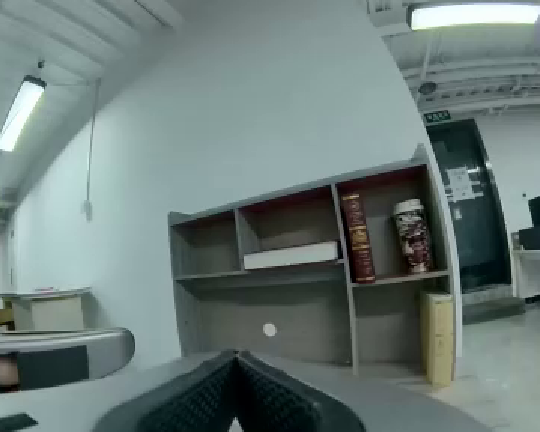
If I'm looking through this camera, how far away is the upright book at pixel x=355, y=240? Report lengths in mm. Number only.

541

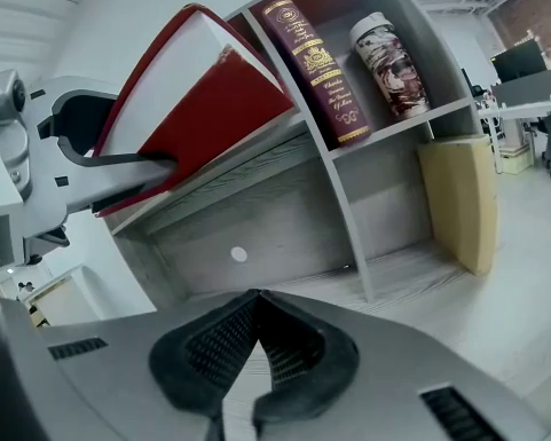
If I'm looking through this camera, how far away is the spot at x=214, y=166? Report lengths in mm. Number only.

255

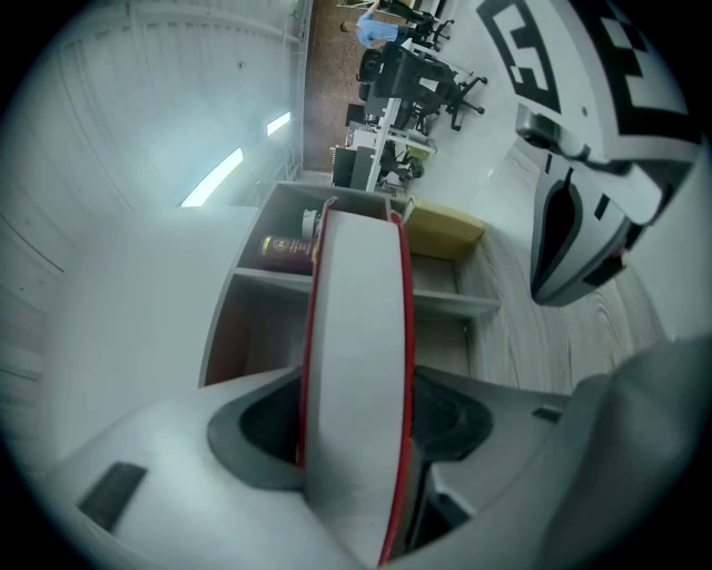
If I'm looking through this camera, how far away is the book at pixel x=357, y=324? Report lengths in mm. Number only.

81

